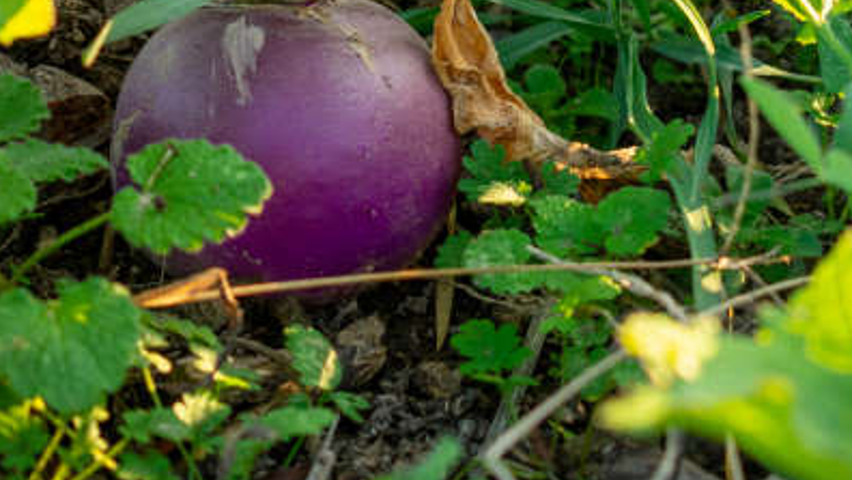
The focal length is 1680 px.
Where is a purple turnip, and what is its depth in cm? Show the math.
Pixel: (306, 130)
Endpoints: (143, 52), (448, 203)
Apparent span = √((448 − 143)² + (203 − 52)²) = 340 px
Actual span ≈ 9.1 cm
Depth = focal length × actual span / apparent span = 1680 × 9.1 / 340 = 45.0 cm
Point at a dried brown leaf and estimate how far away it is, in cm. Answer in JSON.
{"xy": [489, 76], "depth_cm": 48.6}
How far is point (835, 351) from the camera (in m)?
0.33
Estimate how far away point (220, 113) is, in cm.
44.4
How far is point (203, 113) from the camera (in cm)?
44.4
